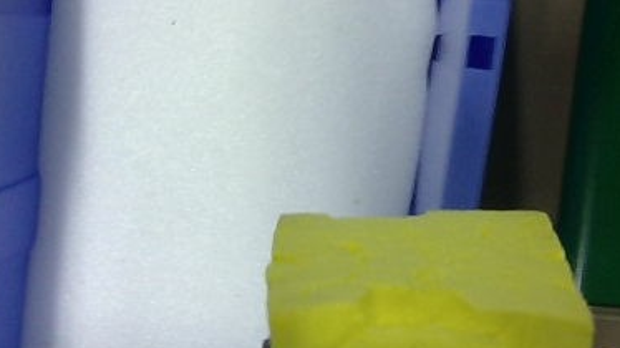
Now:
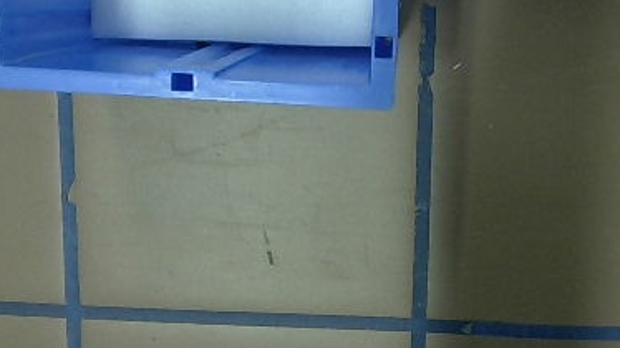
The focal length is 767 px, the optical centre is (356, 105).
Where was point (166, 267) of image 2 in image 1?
out of view
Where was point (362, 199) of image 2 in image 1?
out of view
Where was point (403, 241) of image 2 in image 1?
out of view
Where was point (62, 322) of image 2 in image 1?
out of view
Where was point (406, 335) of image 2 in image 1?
out of view
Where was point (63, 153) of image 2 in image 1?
out of view
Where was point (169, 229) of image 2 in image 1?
out of view
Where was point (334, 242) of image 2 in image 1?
out of view
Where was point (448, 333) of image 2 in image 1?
out of view
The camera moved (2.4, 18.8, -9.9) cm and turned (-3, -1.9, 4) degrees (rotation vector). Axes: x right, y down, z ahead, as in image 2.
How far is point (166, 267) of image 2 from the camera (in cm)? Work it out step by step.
In image 1: out of view, so can't triangulate
Depth by eye ≈ 53.3 cm
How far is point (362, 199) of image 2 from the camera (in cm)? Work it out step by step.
In image 1: out of view, so can't triangulate
Depth by eye ≈ 51.5 cm
